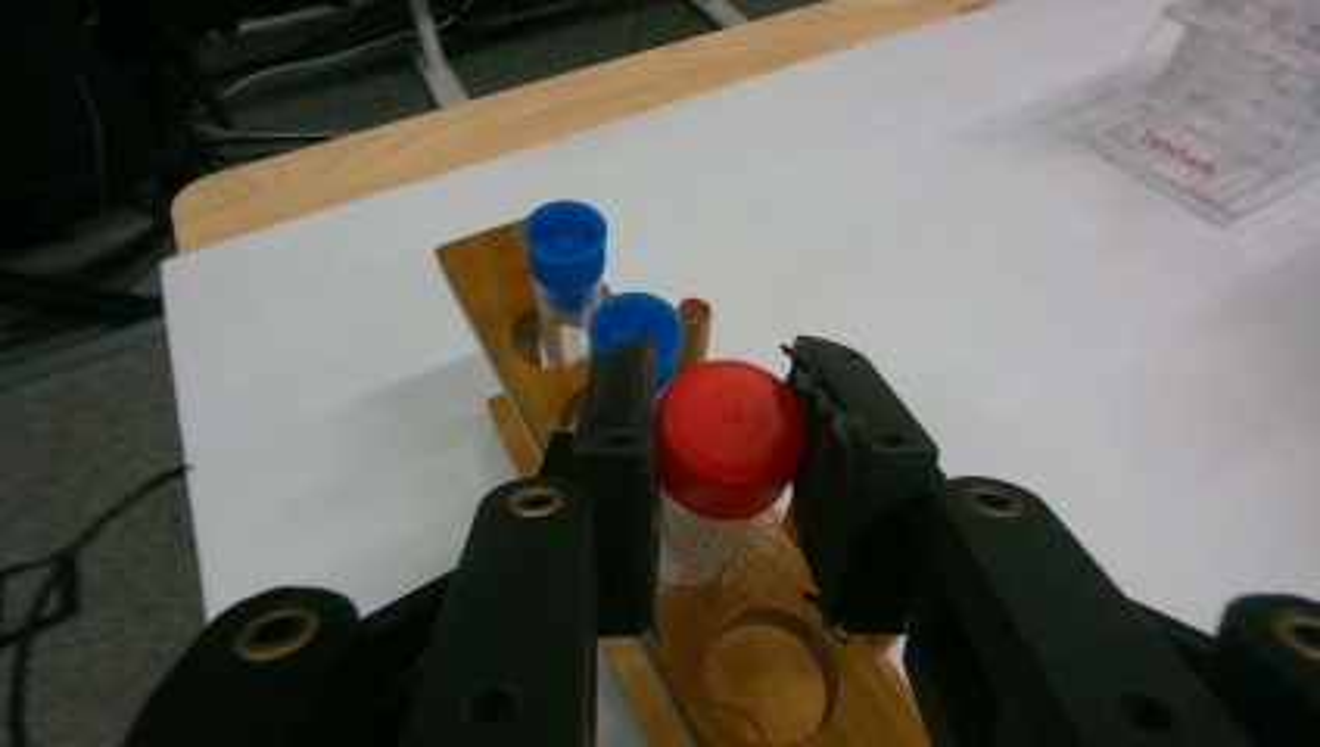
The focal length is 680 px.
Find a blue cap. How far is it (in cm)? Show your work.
Position in the image: (565, 228)
Endpoints: (527, 245), (602, 245)
Size in pixels = 602 - 527 = 75 px
True size: about 1.5 cm
Distance from the camera = focal length * true size / size in pixels = 680 * 1.5 / 75 = 13.6 cm
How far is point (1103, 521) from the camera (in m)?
0.225
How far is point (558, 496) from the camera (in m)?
0.070
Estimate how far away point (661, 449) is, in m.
0.091
